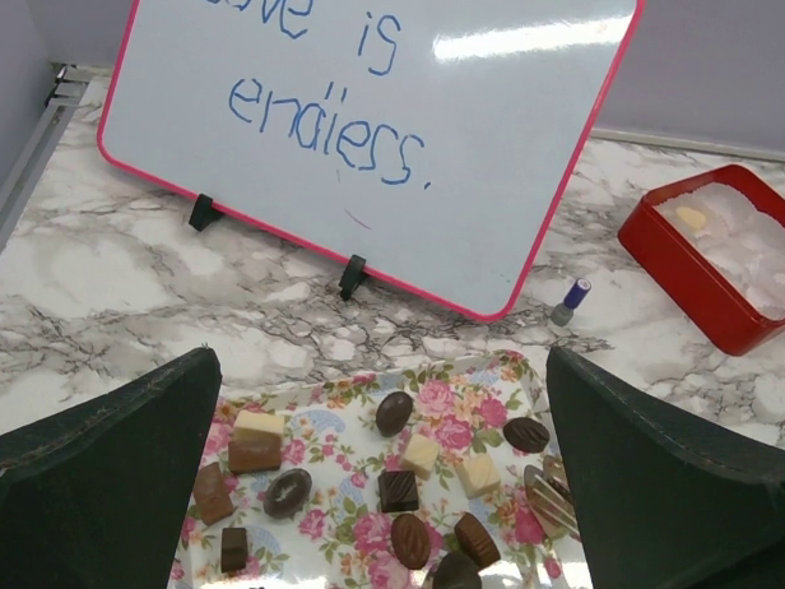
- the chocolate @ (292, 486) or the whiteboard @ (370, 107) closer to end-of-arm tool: chocolate
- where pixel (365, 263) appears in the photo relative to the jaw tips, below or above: above
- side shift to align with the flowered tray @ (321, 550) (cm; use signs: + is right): -5.0
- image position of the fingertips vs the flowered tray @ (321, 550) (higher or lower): higher
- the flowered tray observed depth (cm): 36.8
